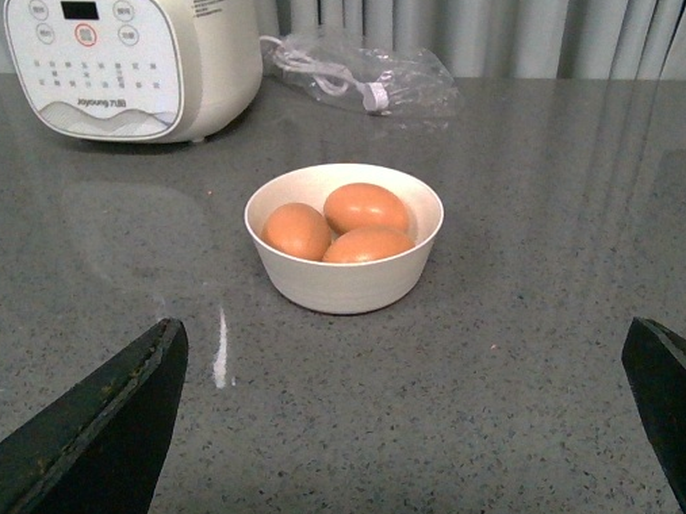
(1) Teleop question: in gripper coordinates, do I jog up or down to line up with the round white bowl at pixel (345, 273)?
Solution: down
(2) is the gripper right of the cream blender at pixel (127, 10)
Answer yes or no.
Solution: yes
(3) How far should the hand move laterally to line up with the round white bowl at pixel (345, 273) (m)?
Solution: left 0.012 meters
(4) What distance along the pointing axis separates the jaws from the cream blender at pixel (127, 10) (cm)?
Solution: 37.2 centimeters
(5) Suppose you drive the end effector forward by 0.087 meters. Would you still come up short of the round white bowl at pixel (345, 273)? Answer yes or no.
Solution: yes
